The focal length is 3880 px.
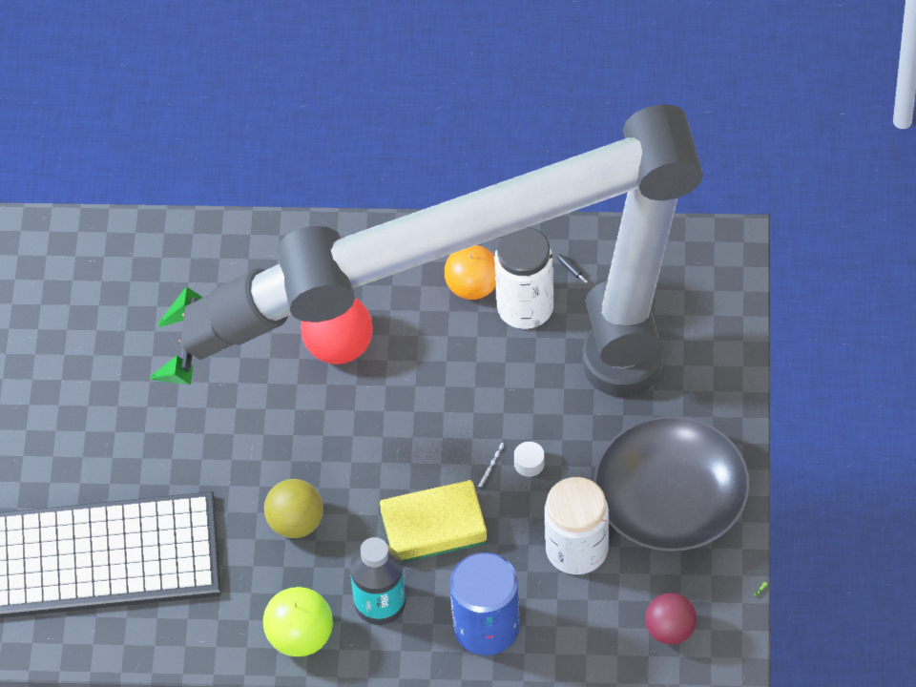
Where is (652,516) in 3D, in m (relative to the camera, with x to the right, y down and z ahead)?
(0.219, 0.195, 4.374)

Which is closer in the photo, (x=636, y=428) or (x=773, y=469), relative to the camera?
(x=636, y=428)

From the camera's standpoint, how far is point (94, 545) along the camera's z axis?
436.5cm

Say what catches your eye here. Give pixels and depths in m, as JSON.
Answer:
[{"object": "plug", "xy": [571, 267], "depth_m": 4.548}, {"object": "ball", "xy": [671, 618], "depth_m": 4.249}]

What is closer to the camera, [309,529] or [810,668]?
[309,529]

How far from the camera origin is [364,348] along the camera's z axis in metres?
4.471

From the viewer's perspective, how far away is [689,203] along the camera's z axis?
5675 millimetres

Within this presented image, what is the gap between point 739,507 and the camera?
434.8cm

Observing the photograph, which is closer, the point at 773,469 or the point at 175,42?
the point at 773,469

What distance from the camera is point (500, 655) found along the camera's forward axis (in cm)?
429.2

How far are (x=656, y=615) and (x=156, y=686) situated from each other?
56.0 cm

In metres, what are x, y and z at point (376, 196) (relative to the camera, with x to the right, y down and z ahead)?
(-0.120, -0.217, 5.701)

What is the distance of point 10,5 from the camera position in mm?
5910

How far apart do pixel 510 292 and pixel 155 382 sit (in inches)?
16.78

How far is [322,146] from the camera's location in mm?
5752

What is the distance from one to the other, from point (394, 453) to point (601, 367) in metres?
0.257

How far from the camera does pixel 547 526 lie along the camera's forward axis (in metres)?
4.287

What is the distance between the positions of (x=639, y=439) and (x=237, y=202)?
143.6 centimetres
